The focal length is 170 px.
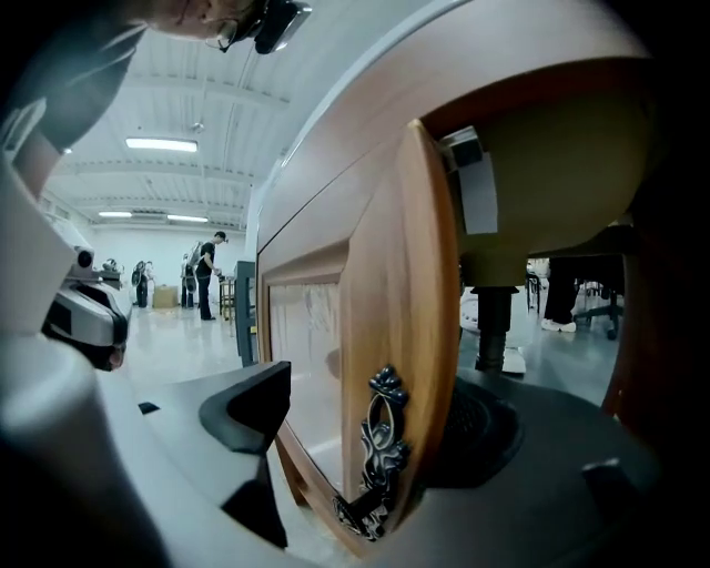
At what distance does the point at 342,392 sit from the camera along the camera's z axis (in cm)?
7.8

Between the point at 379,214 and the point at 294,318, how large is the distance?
116mm

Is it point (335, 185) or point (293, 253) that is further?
point (293, 253)

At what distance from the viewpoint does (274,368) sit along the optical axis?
0.321ft

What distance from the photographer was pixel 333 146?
89 millimetres

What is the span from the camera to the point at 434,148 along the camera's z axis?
0.04 meters

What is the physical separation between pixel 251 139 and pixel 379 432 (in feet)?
10.95

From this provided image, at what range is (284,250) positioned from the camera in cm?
14.4

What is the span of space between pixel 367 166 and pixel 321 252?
0.05m

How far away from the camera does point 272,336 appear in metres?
0.20

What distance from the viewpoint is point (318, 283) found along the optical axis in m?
0.10

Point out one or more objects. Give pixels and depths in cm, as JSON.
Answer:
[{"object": "drain pipe", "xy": [488, 323], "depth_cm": 15.6}]

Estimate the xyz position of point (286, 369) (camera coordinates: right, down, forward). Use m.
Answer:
(-0.046, 0.063, 0.103)

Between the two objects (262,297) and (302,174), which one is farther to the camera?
(262,297)

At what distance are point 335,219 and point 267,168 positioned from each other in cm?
367.0

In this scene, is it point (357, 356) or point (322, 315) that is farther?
point (322, 315)

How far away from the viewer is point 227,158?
2158 millimetres

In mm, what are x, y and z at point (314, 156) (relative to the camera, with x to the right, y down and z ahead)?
(-26, -84, 99)
